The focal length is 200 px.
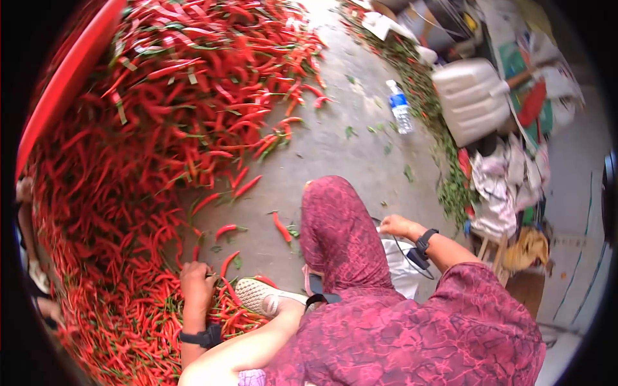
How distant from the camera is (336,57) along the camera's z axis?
0.55 m

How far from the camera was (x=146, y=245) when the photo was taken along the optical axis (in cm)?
34.5

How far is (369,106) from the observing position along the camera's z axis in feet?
2.00

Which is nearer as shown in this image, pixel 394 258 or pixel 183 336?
pixel 183 336

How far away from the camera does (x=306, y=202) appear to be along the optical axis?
45.5cm

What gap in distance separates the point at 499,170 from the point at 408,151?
0.60 metres

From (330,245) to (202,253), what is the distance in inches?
13.11

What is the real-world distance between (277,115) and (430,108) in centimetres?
64.8

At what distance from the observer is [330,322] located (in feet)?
0.68

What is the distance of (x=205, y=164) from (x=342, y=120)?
413 mm

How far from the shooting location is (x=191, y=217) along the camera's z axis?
0.42 meters

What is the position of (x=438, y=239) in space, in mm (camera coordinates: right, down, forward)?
(268, 89, 369)

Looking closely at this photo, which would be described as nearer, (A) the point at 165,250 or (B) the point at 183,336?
(B) the point at 183,336

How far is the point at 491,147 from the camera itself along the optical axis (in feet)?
2.32

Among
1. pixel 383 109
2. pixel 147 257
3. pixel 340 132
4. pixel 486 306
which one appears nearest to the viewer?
pixel 486 306

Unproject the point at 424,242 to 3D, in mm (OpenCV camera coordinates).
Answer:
(252, 102, 406)

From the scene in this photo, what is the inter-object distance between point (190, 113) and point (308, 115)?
321 mm

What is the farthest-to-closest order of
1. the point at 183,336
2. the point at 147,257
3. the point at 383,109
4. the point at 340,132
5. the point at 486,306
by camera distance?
1. the point at 383,109
2. the point at 340,132
3. the point at 147,257
4. the point at 183,336
5. the point at 486,306

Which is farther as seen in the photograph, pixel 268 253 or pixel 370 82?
pixel 370 82

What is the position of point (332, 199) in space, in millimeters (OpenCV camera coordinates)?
(34, 2, 421)

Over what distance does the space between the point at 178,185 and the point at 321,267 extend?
1.288 feet

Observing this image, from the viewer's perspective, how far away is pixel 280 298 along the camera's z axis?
46.3cm

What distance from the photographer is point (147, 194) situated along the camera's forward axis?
1.088ft
